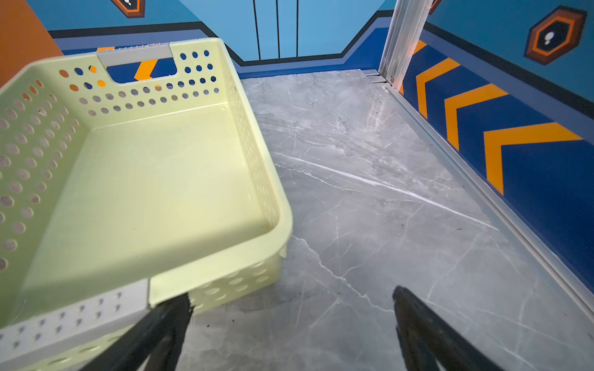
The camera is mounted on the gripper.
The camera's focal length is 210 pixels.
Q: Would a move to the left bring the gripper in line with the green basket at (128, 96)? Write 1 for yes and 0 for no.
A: 1
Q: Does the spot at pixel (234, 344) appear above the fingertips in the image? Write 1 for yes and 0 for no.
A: 0
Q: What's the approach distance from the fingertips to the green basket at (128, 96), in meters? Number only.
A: 0.21
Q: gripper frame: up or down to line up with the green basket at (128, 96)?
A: up
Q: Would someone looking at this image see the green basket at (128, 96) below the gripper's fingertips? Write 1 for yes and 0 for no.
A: 0
